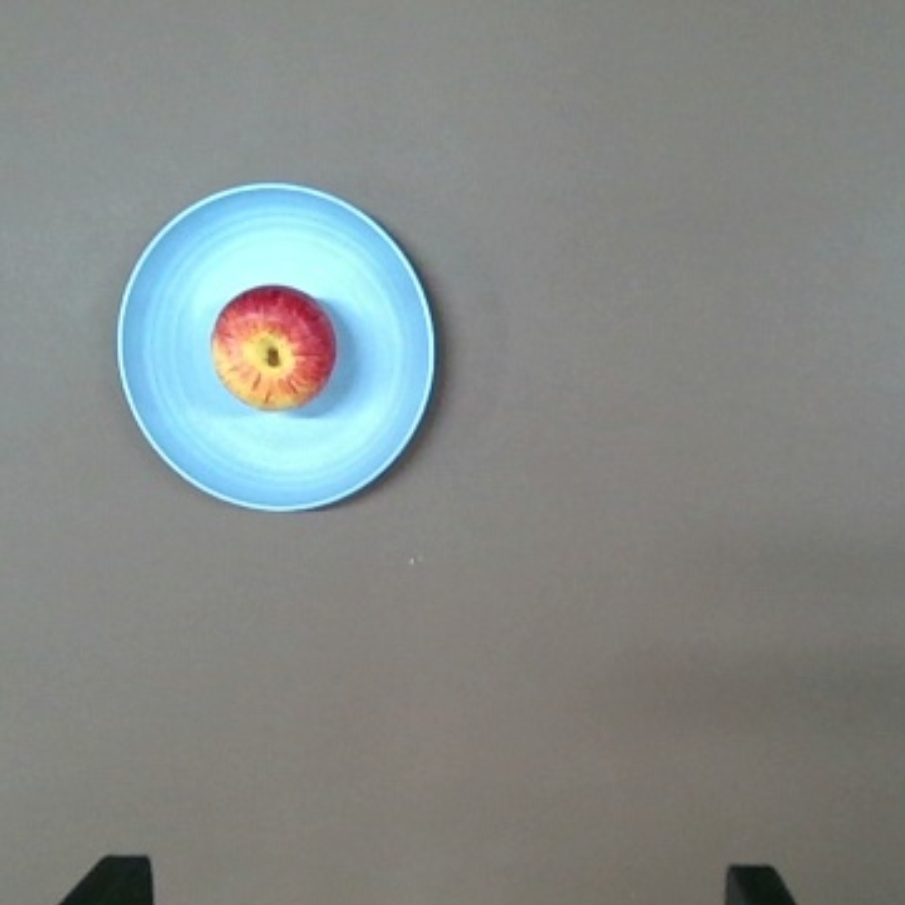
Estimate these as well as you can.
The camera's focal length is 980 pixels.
Which is longer, physically speaking: the apple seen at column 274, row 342 or the blue plate seen at column 312, row 455? Answer in JSON.
Answer:
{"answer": "blue plate"}
answer left or right: which way must the apple move to be horizontally centred in the image? Answer in JSON.
Answer:
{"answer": "right"}
How should the blue plate seen at column 312, row 455 be displaced, using the camera's left/right, up/down and forward/back directions, so that it sits where the apple seen at column 274, row 342 is? Measure in centimeters. Count left and down and forward as positive. Answer in JSON.
Answer:
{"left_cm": 0.9, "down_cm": -5.9, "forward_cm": -6.7}
